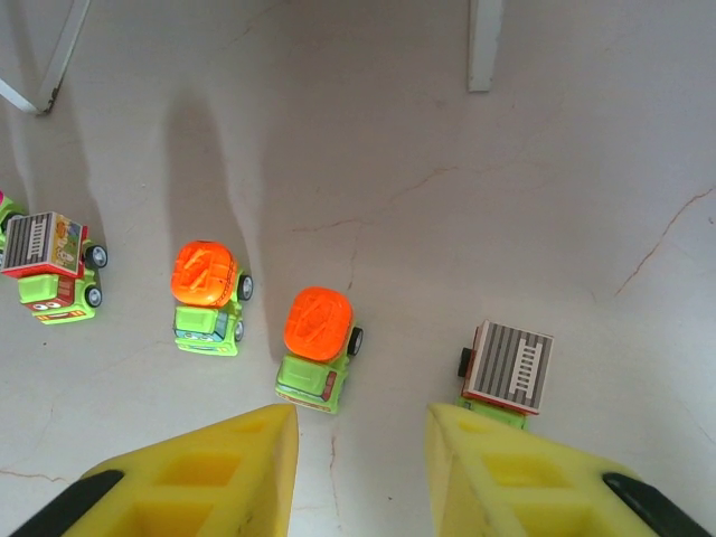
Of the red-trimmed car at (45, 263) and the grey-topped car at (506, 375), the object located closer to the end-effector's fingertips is the grey-topped car.
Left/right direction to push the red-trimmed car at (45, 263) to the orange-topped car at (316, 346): right.
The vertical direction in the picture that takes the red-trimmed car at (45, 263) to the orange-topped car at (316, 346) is down.
